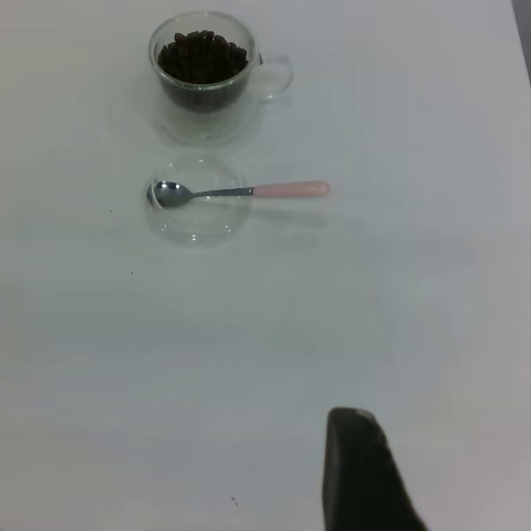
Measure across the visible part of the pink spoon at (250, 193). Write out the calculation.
True size ≈ 14.7 cm
Edge pixels: (147, 194), (327, 193)
Apparent size = √((327 - 147)² + (194 - 193)²) = 180 px
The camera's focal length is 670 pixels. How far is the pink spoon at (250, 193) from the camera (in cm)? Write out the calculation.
Depth = focal length × true size / apparent size = 670 × 14.7 / 180 = 54.7 cm
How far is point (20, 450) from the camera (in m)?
0.460
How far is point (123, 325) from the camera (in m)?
0.502
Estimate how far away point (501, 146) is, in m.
0.574
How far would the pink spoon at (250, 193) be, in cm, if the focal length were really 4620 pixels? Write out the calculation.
Depth = focal length × true size / apparent size = 4620 × 14.7 / 180 = 377.3 cm
